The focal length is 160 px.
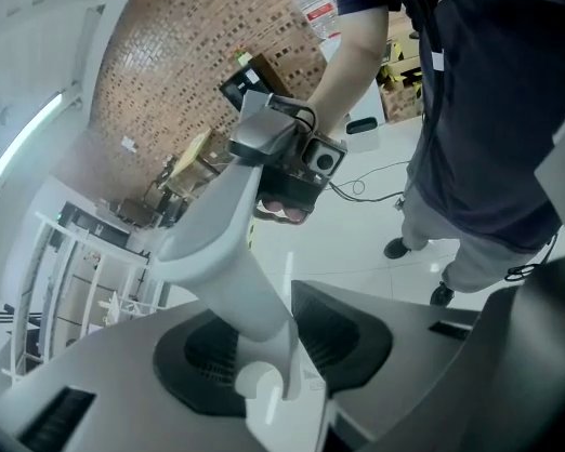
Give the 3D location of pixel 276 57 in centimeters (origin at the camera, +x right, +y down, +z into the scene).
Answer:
(-2.1, -153.0, 103.1)

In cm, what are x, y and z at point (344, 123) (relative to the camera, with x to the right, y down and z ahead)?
(71.9, -111.5, 155.5)

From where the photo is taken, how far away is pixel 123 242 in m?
4.63

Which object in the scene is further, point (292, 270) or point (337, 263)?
point (292, 270)

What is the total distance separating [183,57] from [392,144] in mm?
2191

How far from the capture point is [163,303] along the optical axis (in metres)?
2.00

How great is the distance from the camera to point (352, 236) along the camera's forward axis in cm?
111.6

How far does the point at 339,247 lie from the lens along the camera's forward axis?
1.14 m

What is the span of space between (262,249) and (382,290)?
1.00m

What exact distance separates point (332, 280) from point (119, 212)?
4910mm

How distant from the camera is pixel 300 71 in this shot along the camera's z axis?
3.777ft

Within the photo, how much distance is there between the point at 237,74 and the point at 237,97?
21.0 cm

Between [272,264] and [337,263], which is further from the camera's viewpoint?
[272,264]

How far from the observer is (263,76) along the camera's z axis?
3.111 feet

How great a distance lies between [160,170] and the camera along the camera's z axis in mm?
2556

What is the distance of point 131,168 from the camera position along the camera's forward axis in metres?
2.46

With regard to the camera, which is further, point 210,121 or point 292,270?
point 210,121

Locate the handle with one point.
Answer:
(291,187)
